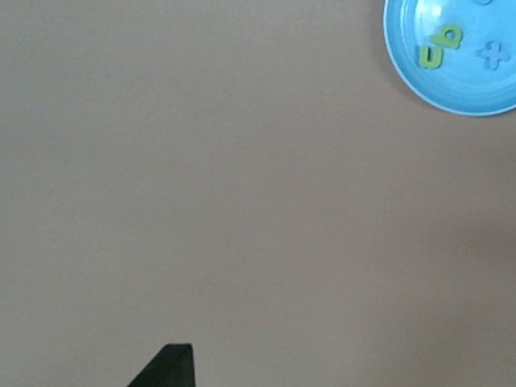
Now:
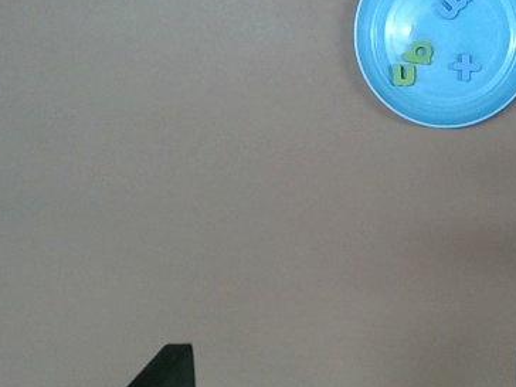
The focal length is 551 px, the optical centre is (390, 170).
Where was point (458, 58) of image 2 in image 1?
[487, 45]
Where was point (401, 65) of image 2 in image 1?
[429, 47]
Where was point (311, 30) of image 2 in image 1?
[340, 2]
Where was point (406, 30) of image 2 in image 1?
[437, 11]
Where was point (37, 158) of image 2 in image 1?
[54, 105]
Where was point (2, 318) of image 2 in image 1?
[8, 260]
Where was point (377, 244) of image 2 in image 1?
[386, 225]
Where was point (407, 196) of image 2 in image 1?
[421, 180]
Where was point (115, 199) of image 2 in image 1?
[129, 154]
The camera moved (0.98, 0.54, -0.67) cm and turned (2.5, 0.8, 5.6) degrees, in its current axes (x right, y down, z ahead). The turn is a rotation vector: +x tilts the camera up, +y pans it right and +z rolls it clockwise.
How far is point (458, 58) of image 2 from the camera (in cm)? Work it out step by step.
Same point in image 1: (487, 45)
Lens distortion: small
Corrected for the turn = (487, 45) rotated by (-2.5, -0.8, -5.6) degrees = (467, 62)
Parallax in x = 467 - 458 = 9 px, too small to triangulate
Depth: about 60.7 cm
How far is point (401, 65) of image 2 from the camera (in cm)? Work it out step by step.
Same point in image 1: (429, 47)
Lens distortion: small
Corrected for the turn = (429, 47) rotated by (-2.5, -0.8, -5.6) degrees = (410, 69)
Parallax in x = 410 - 401 = 9 px, too small to triangulate
Depth: about 60.9 cm
